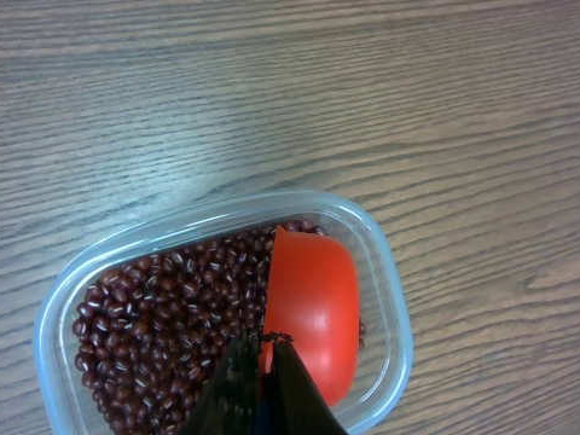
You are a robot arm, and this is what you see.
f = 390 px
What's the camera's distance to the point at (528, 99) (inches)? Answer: Approx. 11.9 inches
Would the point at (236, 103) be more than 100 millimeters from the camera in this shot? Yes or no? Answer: Yes
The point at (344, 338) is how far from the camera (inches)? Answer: Approx. 4.8 inches
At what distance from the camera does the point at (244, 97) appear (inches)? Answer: Approx. 9.7 inches
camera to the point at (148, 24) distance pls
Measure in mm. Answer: Approx. 231 millimeters
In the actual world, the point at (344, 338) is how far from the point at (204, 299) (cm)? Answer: Approx. 9.4 centimeters
